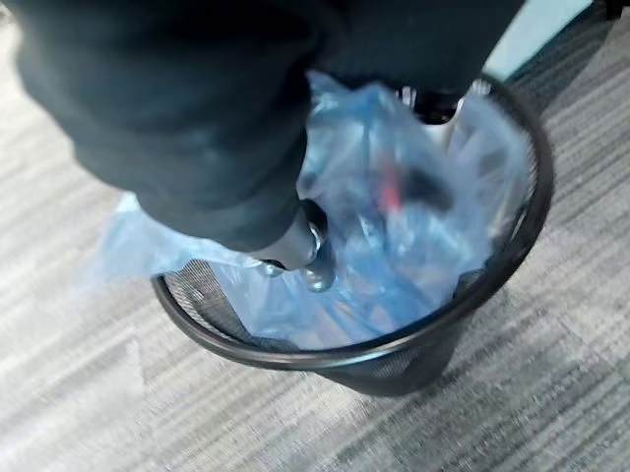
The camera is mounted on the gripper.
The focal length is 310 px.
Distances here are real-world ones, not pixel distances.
Q: Based on this photo, what's the distance between the spot at pixel (445,61) and the spot at pixel (248,346)? Tell me briefly.
A: Around 154 mm.
Q: Measured from the camera, is the spot at pixel (248,346) farther than the spot at pixel (445,61)? Return a boolean.
A: True
Q: Has the spot at pixel (468,224) got more than 300 mm of space between it and the camera? Return a boolean.
A: False
Q: which one closer to camera, the spot at pixel (563,407) or the spot at pixel (196,111)? Tell me briefly.
A: That's the spot at pixel (196,111).
Q: How far into the scene is the spot at pixel (356,89), counting from the camera? Tell me briefly.
A: I'd say 123 mm.
Q: Find the depth of the spot at pixel (372,94). Tell me briefly.
A: Looks like 120 mm.
